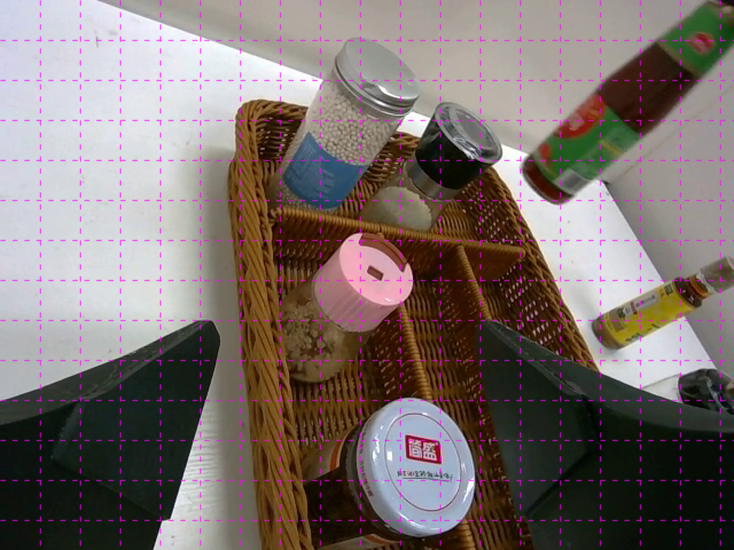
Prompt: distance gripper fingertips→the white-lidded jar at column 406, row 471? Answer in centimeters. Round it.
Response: 9

